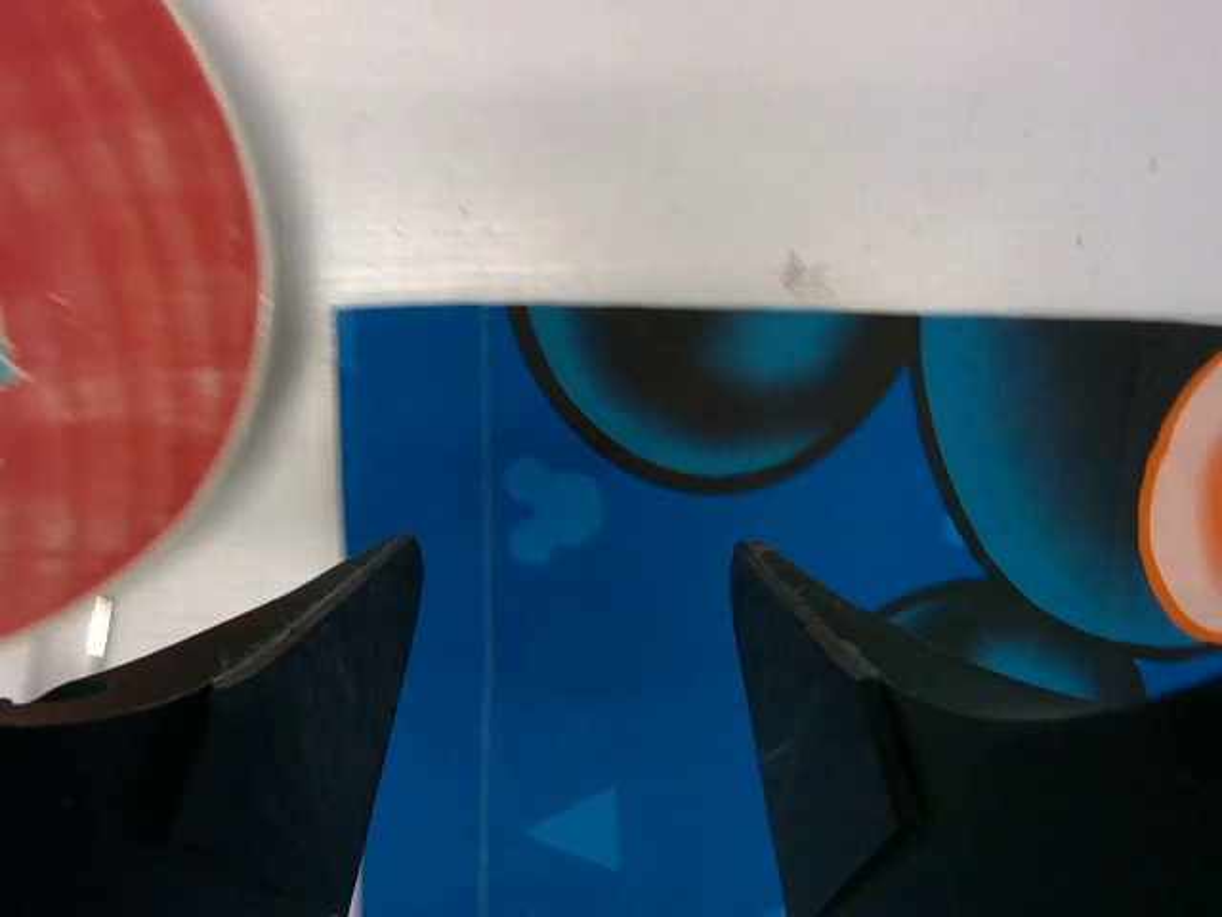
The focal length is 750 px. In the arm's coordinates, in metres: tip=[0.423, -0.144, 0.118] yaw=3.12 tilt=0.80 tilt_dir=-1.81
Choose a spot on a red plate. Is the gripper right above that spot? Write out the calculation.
Red plate: pixel (134, 306)
Spot straight below the gripper: (522, 490)
Gap right in the image ≈ -0.108 m
Gap up in the image ≈ 0.055 m
Image right, in the arm's axes = (cos(yaw), sin(yaw)) = (cos(3.12), sin(3.12)) = (-1.000, 0.022)
Image up, in the arm's axes = (-sin(yaw), cos(yaw)) = (-0.022, -1.000)
Move = gap right × image right + gap up × image up = -0.108 × (-1.000, 0.022) + 0.055 × (-0.022, -1.000) = (0.107, -0.057) m
New position = tip + move = (0.423, -0.144) + (0.107, -0.057) = (0.530, -0.201) m
Length of the move = √(0.107² + (-0.057)²) = 0.121 m
Lined up (within 0.02 m)? 0.121 ≥ 0.02, so no
